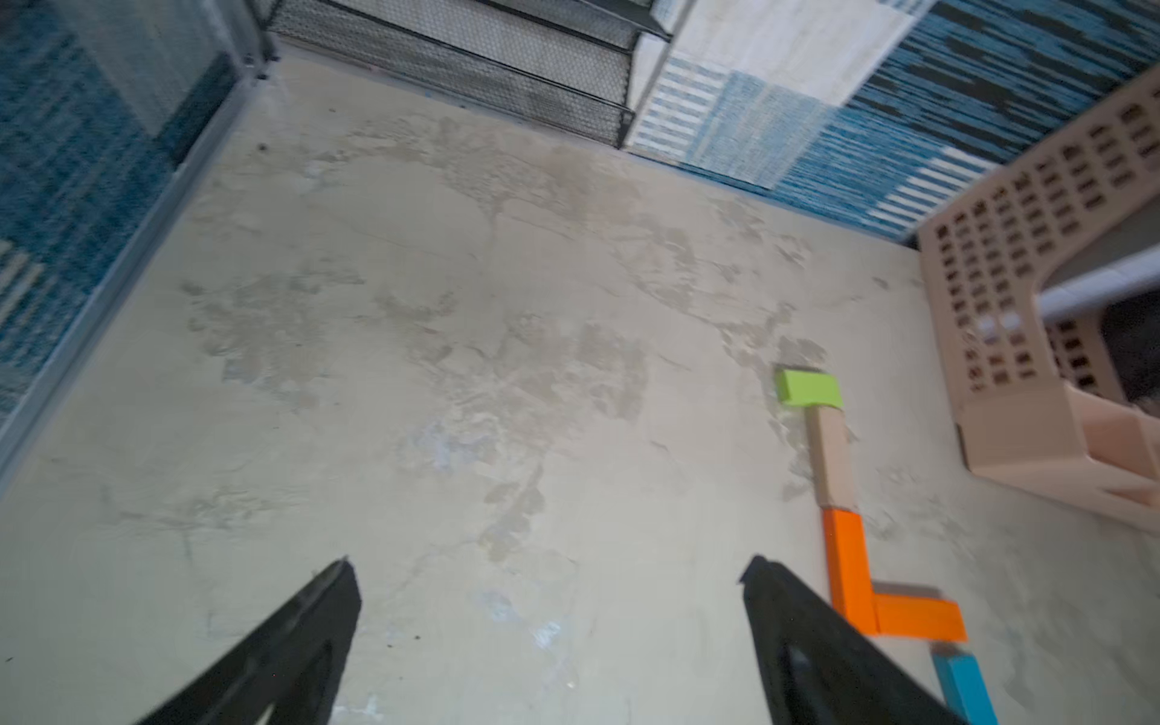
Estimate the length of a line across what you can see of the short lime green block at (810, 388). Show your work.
Real size ≈ 6.5 cm
Opposite edges: (776, 386), (839, 390)
Apparent size = √((839 - 776)² + (390 - 386)²) = 63 px
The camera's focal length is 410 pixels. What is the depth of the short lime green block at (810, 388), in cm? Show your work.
Depth = focal length · real size / apparent size = 410 · 6.5 / 63 = 42.3 cm
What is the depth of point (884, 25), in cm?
36.9
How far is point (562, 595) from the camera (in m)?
0.296
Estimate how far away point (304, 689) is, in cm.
7.9
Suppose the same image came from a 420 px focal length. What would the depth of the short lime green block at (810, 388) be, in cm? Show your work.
Depth = focal length · real size / apparent size = 420 · 6.5 / 63 = 43.3 cm
